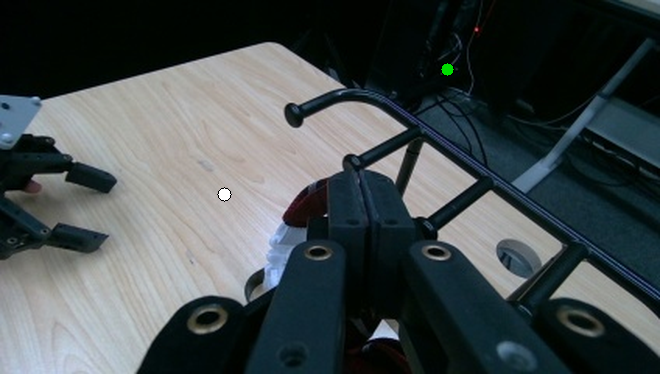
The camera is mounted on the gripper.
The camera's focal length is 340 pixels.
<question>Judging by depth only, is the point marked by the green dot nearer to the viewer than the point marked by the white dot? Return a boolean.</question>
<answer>false</answer>
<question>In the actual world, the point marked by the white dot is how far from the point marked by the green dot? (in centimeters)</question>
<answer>165.0 cm</answer>
